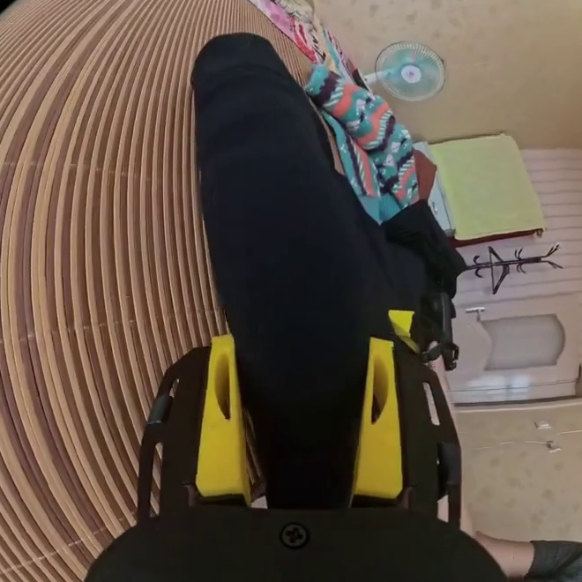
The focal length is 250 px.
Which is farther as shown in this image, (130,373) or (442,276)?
(442,276)

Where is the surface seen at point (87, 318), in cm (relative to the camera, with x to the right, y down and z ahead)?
(-12.2, 1.0, 12.1)

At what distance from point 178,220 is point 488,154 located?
319.5 centimetres

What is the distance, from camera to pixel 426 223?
76.2 cm

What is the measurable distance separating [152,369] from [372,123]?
80.0 cm

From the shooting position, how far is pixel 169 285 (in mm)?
175

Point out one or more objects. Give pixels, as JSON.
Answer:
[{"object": "black long sleeve", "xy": [279, 246]}]

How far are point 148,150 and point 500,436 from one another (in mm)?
2137

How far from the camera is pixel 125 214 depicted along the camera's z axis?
0.154m

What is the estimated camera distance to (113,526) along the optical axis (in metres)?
0.084

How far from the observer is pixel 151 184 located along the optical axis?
0.569ft

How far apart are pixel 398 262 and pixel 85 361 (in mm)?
688

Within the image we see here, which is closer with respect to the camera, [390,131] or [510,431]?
[390,131]

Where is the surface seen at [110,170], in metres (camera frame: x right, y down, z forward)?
(-0.130, -0.094, 0.147)

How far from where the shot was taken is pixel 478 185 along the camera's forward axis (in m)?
2.088

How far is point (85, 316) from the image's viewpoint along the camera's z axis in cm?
12.1

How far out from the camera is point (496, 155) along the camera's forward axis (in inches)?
76.47

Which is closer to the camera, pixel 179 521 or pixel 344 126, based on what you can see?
pixel 179 521
